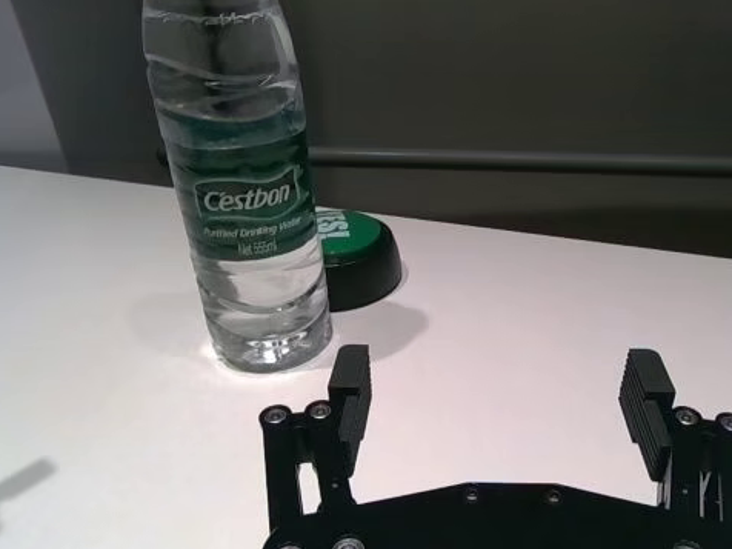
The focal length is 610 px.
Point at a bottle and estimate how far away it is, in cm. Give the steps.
Pixel: (223, 74)
Edge pixels: (167, 154), (305, 122)
Apparent span = √((305 - 167)² + (154 - 122)²) = 142 px
Real span ≈ 6.0 cm
Depth = focal length · real span / apparent span = 610 · 6.0 / 142 = 25.8 cm
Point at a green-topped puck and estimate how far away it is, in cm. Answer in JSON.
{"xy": [363, 263], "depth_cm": 36.3}
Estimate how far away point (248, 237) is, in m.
0.271
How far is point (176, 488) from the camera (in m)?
0.246
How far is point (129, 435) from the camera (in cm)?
27.2
